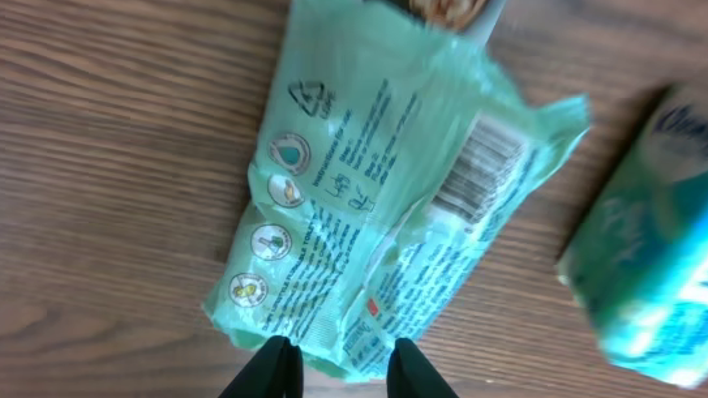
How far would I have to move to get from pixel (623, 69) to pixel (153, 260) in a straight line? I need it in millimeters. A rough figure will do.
Roughly 181 mm
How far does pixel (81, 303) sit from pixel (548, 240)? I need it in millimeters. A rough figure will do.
Roughly 194 mm
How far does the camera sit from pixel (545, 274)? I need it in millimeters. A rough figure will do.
Roughly 165 mm
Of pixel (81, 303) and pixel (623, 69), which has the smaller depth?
Pixel (623, 69)
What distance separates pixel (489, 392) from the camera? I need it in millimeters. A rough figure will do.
Roughly 190 mm
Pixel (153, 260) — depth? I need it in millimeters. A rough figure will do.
Roughly 168 mm
